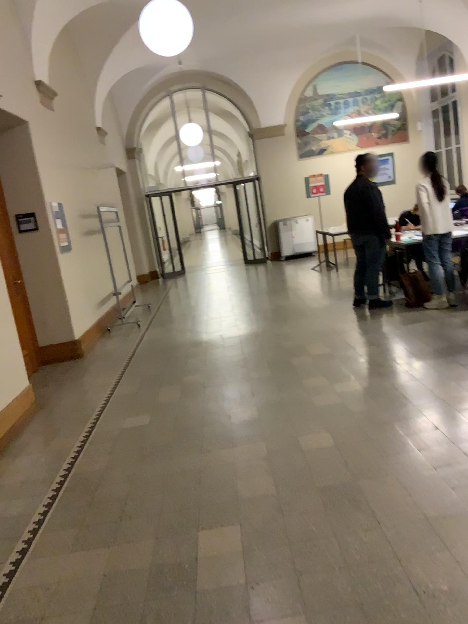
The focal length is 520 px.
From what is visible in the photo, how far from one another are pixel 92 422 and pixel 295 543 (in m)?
2.19

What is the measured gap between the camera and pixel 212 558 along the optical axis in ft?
7.20

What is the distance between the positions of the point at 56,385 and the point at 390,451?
3284mm

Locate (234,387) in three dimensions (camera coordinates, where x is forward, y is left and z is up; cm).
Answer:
(426, -1, -68)

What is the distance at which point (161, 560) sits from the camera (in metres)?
2.23

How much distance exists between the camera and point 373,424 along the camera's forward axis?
3.22 metres

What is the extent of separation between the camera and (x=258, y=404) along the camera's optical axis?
3.82 meters

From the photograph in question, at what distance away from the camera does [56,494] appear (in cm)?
293

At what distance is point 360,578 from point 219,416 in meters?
1.86

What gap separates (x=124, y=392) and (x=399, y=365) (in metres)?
2.33

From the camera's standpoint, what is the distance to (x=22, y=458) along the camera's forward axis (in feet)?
11.4

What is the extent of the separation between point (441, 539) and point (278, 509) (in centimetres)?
73

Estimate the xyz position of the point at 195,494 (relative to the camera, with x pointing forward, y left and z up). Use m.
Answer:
(2.72, 0.20, -0.99)

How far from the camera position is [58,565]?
2312 millimetres

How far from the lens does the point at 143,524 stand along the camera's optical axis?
253cm

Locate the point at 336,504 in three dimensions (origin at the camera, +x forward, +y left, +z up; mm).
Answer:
(2441, -486, -937)

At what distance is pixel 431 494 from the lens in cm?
240
